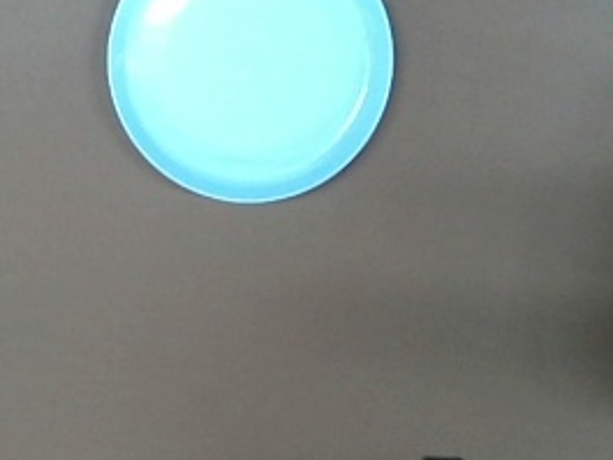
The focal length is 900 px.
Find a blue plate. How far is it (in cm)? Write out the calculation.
Location: (250, 58)
Edge pixels: (107, 58), (394, 58)
Size in the image = 394 - 107 = 287 px
Actual size ~ 18.8 cm
Depth = focal length * actual size / size in the image = 900 * 18.8 / 287 = 59.0 cm
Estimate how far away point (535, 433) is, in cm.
62.2
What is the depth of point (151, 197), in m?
0.616
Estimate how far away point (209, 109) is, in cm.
60.0
